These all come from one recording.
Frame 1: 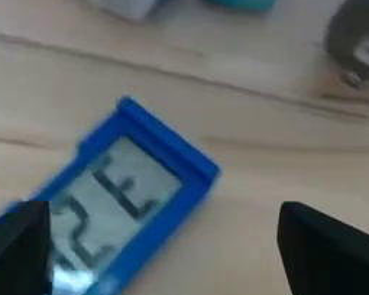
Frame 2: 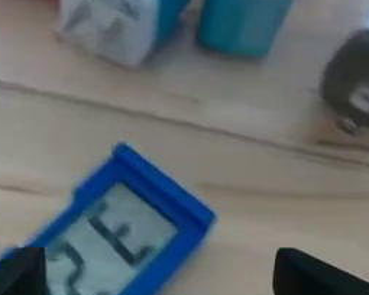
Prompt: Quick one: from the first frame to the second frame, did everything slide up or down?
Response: Down.

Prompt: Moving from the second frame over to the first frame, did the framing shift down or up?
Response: Down.

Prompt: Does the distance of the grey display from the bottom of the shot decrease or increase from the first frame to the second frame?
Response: Decrease.

